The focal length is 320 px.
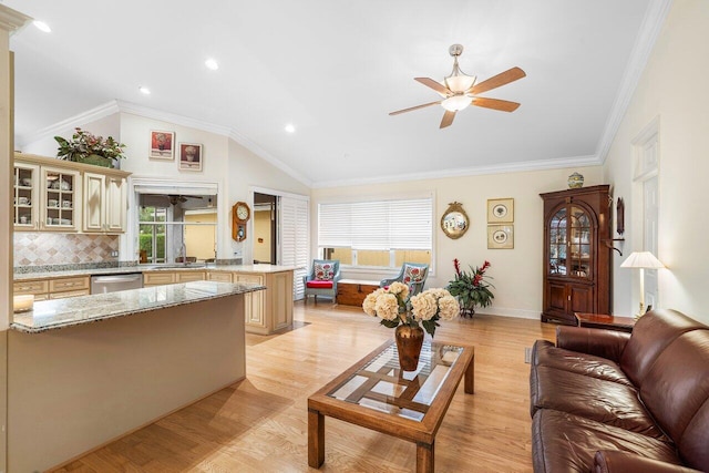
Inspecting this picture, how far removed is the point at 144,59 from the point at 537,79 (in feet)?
14.6

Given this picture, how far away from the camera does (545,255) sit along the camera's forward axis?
16.8 ft

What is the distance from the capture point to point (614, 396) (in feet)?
6.01

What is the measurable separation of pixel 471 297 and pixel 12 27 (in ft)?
18.4

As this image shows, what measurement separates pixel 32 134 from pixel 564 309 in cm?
969

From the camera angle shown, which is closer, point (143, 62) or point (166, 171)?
point (143, 62)

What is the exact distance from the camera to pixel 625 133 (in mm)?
3600

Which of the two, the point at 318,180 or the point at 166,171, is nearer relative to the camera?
the point at 166,171

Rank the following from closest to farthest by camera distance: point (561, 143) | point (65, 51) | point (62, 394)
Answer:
point (62, 394) < point (65, 51) < point (561, 143)

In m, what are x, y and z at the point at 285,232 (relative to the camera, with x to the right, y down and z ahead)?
(-1.40, -0.09, 6.57)

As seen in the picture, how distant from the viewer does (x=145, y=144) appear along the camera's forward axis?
5.04m

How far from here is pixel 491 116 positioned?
170 inches

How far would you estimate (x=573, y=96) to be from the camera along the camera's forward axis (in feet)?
12.1

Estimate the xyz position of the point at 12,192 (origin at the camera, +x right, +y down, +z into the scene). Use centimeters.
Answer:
(-187, -24, 178)

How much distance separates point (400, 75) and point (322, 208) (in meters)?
4.11

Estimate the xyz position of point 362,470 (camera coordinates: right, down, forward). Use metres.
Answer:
(0.05, 1.36, 1.89)

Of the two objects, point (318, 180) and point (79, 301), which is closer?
point (79, 301)

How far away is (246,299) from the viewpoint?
15.3 feet

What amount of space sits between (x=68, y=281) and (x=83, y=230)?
2.50 feet

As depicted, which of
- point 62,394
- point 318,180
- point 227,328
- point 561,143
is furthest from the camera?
point 318,180

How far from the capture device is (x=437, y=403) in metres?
1.79

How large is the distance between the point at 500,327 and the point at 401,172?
128 inches

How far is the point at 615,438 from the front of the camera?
56.9 inches
